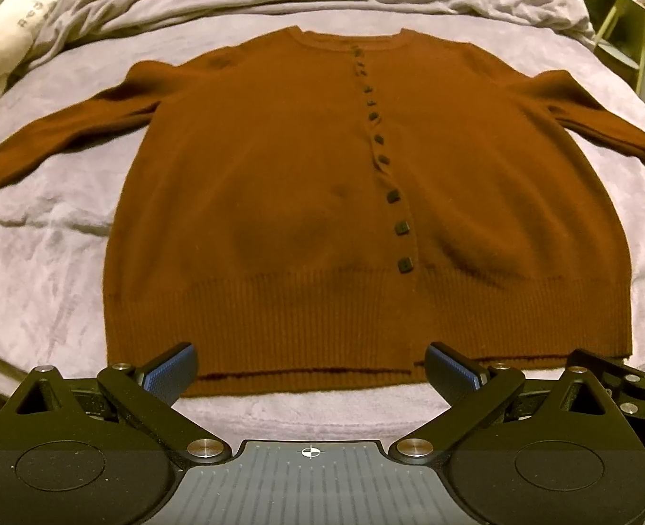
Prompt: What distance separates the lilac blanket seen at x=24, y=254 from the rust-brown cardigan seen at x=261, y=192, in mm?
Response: 253 mm

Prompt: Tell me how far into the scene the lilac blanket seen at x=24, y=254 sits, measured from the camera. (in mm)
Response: 262 mm

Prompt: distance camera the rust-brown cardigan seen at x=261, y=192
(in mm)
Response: 276 mm

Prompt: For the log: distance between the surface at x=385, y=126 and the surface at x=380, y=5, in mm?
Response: 444 mm

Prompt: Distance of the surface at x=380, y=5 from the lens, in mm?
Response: 563 mm

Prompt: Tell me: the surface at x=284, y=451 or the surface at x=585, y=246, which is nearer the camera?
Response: The surface at x=284, y=451

